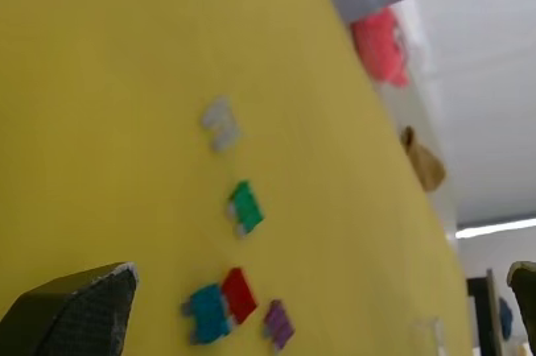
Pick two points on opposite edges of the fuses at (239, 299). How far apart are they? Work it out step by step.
Real span: about 1.8 cm
Edge pixels: (228, 274), (247, 316)
Span in the image = sqrt((247 - 228)^2 + (316 - 274)^2) = 46 px
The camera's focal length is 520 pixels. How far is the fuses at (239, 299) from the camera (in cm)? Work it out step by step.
Distance from the camera = focal length * real span / span in the image = 520 * 1.8 / 46 = 20.3 cm
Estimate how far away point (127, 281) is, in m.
0.094
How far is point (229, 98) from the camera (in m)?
0.226
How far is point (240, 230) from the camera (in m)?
0.210
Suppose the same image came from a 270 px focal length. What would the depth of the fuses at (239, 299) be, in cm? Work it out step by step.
Distance from the camera = focal length * real span / span in the image = 270 * 1.8 / 46 = 10.6 cm
